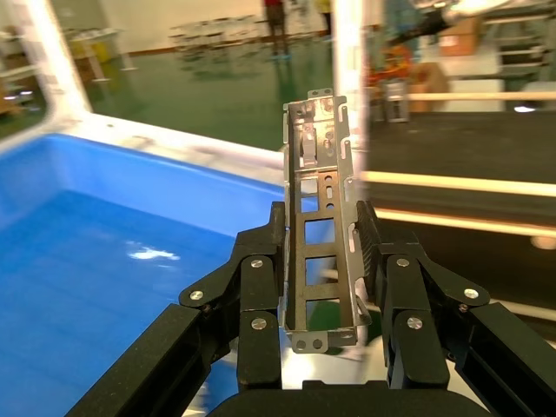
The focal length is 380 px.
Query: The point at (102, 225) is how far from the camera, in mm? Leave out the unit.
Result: 419
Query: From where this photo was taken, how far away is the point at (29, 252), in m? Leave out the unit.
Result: 0.386
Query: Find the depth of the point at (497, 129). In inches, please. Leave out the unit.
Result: 49.2
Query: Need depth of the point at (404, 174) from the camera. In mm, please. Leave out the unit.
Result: 990
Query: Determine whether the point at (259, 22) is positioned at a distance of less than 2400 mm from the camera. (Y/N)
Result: N
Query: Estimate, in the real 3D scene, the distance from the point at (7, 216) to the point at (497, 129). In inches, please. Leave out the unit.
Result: 53.5
